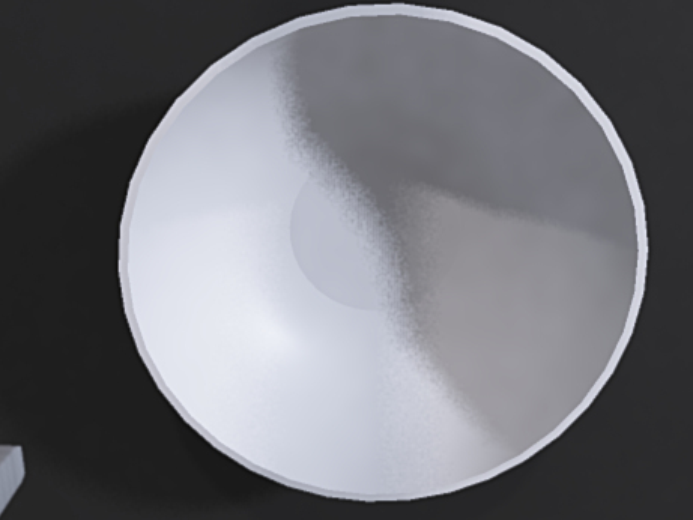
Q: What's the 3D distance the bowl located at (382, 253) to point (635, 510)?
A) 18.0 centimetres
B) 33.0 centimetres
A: A) 18.0 centimetres
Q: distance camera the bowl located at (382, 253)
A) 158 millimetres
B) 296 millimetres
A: B) 296 millimetres
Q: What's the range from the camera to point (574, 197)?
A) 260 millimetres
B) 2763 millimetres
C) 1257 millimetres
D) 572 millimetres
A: A) 260 millimetres
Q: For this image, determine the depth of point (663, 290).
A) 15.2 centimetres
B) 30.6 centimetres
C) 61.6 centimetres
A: B) 30.6 centimetres
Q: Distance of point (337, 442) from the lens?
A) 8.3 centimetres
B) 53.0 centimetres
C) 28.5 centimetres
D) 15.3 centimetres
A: C) 28.5 centimetres
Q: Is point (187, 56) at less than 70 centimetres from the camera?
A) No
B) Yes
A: B) Yes
